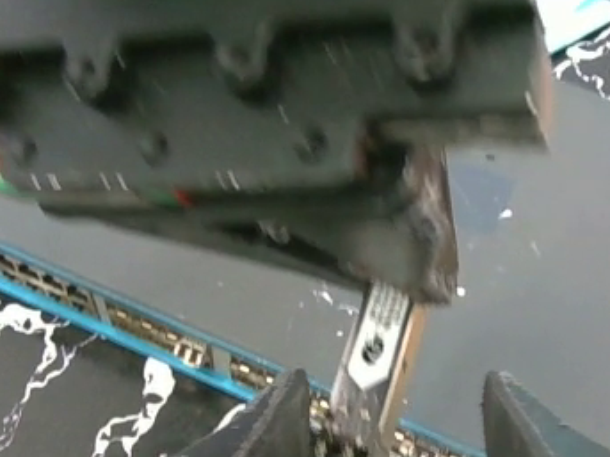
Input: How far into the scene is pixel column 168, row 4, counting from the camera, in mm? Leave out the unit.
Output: 80
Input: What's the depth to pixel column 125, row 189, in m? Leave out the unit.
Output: 0.09
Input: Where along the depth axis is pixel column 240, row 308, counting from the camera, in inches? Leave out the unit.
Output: 13
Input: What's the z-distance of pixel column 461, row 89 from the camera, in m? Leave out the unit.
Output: 0.07
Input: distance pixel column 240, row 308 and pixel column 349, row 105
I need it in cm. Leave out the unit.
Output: 27
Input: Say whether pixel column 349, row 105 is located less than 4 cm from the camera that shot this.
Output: No.
